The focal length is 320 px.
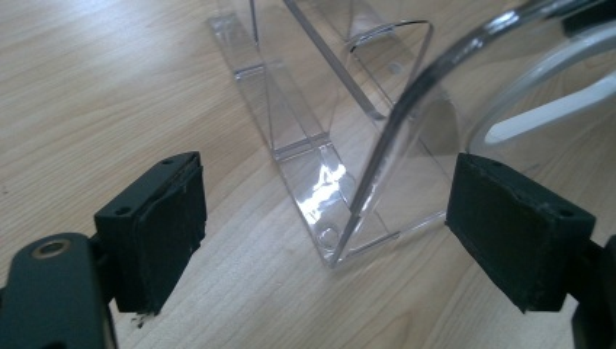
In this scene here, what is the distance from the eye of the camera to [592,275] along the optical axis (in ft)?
0.20

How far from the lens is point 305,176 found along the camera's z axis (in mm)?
198

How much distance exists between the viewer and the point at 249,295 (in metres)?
0.16

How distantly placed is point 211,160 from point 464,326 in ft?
0.56

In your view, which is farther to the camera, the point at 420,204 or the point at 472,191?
the point at 420,204

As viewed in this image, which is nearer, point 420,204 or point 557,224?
point 557,224

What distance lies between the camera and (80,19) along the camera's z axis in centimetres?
26.3

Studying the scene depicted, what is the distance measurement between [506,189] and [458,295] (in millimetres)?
114

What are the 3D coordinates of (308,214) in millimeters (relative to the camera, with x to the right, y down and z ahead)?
(1, 24, 185)

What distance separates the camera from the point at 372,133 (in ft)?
0.71

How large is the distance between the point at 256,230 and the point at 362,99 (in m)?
0.12

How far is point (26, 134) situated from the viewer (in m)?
0.20

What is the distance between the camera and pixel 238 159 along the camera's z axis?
0.20 meters

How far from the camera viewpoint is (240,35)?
0.861 ft

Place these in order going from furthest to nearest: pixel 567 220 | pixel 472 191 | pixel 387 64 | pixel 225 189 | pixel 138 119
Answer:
pixel 387 64
pixel 138 119
pixel 225 189
pixel 472 191
pixel 567 220

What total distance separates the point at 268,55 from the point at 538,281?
233 millimetres

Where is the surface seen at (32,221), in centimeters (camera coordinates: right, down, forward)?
(-15.3, 2.7, 17.5)
